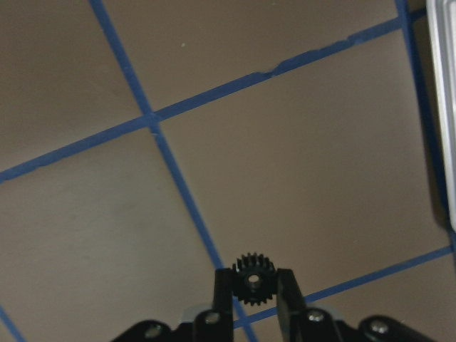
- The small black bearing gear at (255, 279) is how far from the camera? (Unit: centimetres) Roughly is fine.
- Maybe 15 cm.
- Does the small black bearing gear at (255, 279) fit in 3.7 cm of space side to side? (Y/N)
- Y
